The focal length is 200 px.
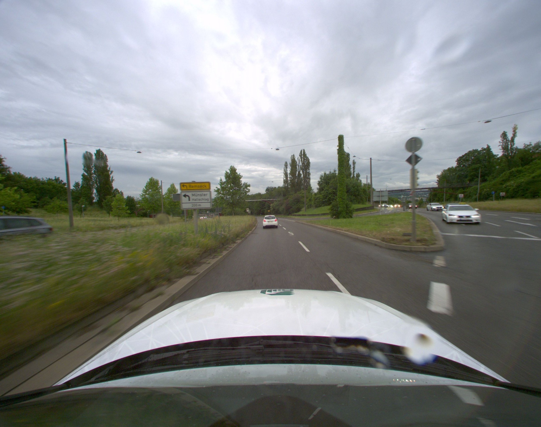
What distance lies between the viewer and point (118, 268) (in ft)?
10.6

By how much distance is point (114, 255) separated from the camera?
14.0 feet

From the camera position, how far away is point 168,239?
6.81 m

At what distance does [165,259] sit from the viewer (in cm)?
484

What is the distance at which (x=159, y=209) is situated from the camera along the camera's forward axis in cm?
5388

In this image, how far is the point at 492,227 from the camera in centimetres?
1215

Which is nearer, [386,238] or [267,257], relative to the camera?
[267,257]

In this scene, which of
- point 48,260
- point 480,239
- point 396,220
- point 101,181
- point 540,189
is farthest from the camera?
point 101,181

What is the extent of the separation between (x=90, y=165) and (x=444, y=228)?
103943 mm

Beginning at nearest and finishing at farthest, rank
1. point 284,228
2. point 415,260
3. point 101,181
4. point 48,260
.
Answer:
point 48,260, point 415,260, point 284,228, point 101,181

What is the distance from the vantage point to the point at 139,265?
12.9ft

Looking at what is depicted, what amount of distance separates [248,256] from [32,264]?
5.30 meters

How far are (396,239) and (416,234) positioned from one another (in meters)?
2.19

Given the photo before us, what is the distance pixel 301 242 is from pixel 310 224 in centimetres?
1427

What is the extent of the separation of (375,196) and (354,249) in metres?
26.0

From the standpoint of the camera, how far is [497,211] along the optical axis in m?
25.2

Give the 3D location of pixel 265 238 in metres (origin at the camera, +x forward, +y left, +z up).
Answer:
(12.91, 0.55, -1.66)

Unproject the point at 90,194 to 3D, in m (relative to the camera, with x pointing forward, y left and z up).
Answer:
(72.96, 66.18, 6.34)

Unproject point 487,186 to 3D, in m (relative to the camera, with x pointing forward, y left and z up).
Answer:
(65.65, -69.11, 8.35)

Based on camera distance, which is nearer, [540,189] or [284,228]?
[284,228]

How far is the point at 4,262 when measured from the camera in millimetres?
3355

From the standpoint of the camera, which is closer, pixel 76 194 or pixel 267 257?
pixel 267 257

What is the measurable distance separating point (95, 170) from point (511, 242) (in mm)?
106549
